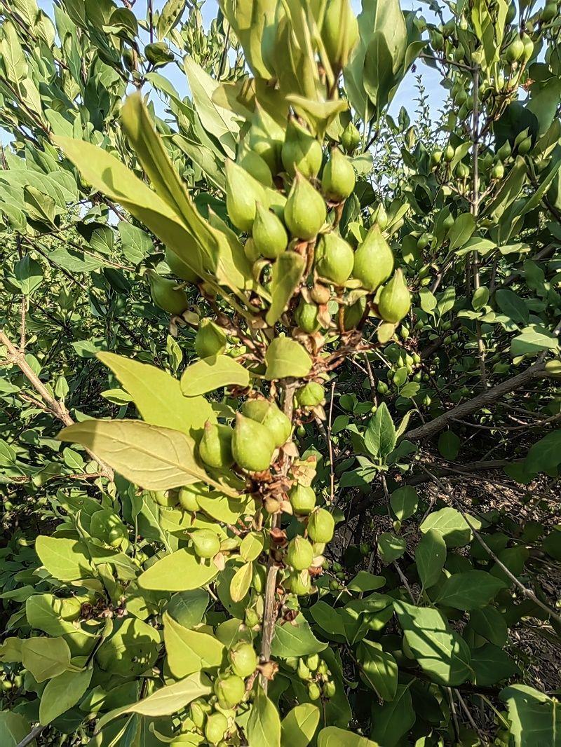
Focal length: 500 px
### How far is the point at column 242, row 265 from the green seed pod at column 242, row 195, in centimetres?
2.6cm

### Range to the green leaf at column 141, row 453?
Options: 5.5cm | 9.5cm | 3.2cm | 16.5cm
16.5cm

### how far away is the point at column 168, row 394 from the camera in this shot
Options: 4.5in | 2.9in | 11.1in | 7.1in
7.1in

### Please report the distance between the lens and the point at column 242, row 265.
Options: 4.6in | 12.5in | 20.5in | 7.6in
7.6in

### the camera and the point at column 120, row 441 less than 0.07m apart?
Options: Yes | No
No

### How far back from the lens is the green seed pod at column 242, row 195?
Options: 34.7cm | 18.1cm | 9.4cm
18.1cm

